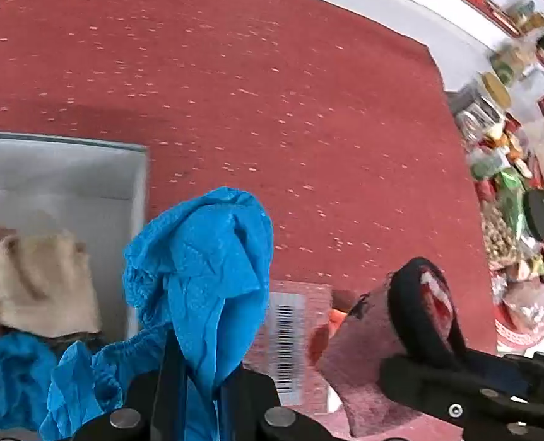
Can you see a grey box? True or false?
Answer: True
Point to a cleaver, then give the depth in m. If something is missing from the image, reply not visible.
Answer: not visible
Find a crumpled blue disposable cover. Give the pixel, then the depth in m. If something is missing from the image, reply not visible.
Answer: column 201, row 269, 0.09 meters
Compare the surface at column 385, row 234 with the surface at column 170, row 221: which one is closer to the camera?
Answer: surface at column 170, row 221
